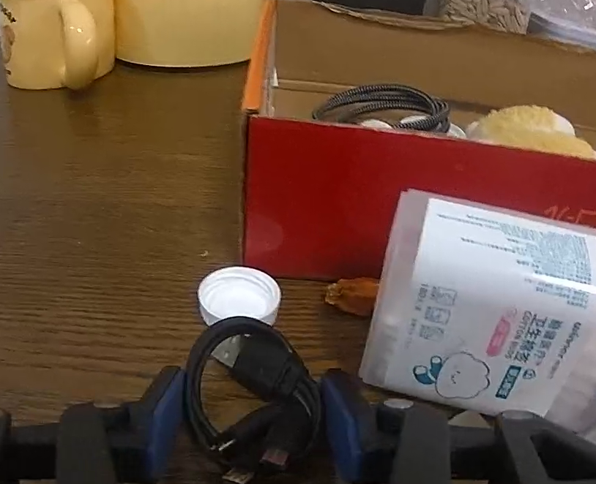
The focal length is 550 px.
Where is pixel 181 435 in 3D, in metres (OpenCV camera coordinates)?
(-0.035, 0.059, 0.156)

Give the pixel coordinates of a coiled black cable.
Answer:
(260, 379)

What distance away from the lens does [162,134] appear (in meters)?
0.33

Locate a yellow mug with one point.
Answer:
(58, 32)

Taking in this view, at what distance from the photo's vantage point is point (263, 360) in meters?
0.16

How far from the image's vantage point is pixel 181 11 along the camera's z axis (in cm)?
40.2

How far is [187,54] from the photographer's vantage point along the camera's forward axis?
422mm

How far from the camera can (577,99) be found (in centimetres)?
40.7

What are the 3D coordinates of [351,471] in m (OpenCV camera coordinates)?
(0.011, 0.046, 0.102)

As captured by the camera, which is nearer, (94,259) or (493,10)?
(94,259)

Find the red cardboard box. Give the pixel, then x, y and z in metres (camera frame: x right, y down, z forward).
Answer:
(332, 184), at (0.012, -0.020, 0.195)

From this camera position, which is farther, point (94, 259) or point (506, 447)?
point (94, 259)

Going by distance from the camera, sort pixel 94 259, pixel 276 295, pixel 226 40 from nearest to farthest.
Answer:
pixel 276 295, pixel 94 259, pixel 226 40

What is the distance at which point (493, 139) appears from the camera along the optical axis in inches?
9.77

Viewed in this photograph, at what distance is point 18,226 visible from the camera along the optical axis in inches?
9.45

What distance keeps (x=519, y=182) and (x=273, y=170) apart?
3.60 inches

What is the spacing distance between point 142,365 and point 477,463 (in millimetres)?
124

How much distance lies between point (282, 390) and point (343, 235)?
0.07 meters

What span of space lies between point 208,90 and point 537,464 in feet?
1.20

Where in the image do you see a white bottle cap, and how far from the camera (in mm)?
[239,295], 203 mm

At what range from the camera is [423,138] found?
0.18 metres
